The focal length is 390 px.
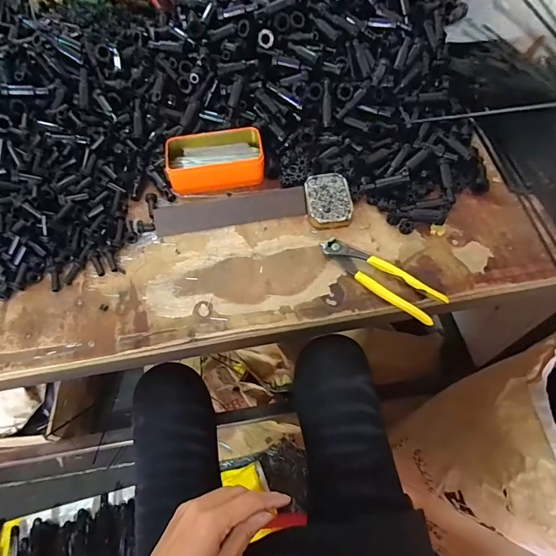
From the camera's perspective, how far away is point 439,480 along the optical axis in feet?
2.271

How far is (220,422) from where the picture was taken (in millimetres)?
908

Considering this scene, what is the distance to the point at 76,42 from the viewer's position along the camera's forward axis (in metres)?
0.645

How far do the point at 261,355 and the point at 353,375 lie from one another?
0.668 meters

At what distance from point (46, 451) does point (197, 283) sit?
74.7 cm

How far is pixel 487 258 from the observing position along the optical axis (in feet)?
1.726

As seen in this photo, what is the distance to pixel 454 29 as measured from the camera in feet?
2.277

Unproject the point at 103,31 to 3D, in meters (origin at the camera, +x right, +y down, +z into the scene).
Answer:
(-0.310, -0.434, 0.693)

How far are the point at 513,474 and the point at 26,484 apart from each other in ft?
3.855

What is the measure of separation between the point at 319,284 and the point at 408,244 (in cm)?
13.7

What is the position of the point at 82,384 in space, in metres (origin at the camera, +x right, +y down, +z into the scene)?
(-0.566, 0.309, 1.064)

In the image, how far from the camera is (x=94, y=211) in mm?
540

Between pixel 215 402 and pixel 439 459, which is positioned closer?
pixel 439 459

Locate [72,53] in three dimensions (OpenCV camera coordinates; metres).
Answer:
(-0.334, -0.364, 0.631)

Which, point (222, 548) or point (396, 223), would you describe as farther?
point (396, 223)

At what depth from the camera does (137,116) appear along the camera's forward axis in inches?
24.47

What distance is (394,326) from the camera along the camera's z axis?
1.244m

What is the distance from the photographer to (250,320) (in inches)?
19.07

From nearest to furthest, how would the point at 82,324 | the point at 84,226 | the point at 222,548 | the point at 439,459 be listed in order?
the point at 222,548 < the point at 82,324 < the point at 84,226 < the point at 439,459

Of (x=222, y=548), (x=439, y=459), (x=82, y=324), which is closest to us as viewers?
(x=222, y=548)

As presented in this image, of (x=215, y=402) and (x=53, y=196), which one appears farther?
(x=215, y=402)

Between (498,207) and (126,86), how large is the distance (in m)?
0.588

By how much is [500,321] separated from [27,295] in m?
0.941
